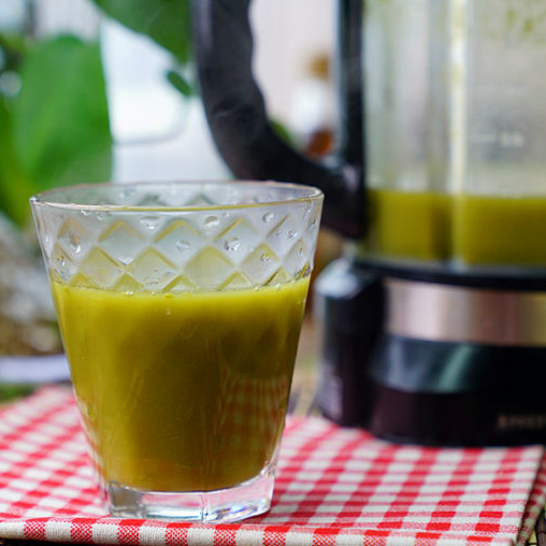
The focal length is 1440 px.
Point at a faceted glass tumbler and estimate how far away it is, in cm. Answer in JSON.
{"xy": [180, 333], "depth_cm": 47.8}
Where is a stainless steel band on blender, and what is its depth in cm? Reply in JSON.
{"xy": [532, 316], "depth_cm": 56.6}
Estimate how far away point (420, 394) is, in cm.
57.1
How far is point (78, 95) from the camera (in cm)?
67.0
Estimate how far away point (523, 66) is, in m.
0.560
